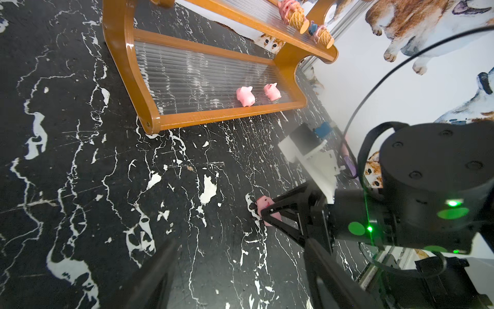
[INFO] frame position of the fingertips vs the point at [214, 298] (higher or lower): Higher
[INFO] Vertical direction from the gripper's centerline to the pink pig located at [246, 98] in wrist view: Up
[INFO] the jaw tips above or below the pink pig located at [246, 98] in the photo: Below
